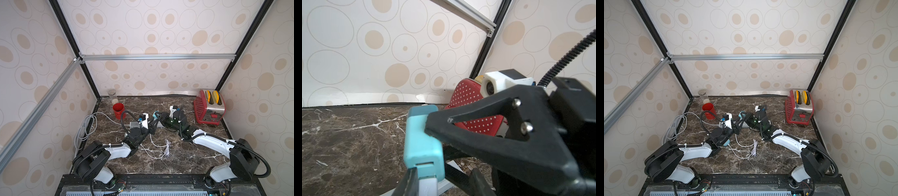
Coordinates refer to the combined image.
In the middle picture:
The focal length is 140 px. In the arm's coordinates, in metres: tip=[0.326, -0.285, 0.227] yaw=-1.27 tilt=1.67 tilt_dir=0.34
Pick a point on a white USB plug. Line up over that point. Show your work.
White USB plug: at (428, 194)
Going straight down, the gripper lands at: (442, 175)
Error right in the image ≈ -0.006 m
Error up in the image ≈ -0.007 m
Image right, in the arm's axes = (cos(yaw), sin(yaw)) = (cos(-1.27), sin(-1.27)) = (0.296, -0.955)
Image up, in the arm's axes = (-sin(yaw), cos(yaw)) = (0.955, 0.296)
Move = error right · image right + error up · image up = -0.006 · (0.296, -0.955) + (-0.007) · (0.955, 0.296) = (-0.008, 0.004) m
New position = tip + move = (0.326, -0.285) + (-0.008, 0.004) = (0.318, -0.281) m
Distance to move = √((-0.008)² + 0.004²) = 0.009 m
Lined up before moving (within 0.02 m)? 0.009 < 0.02, so yes
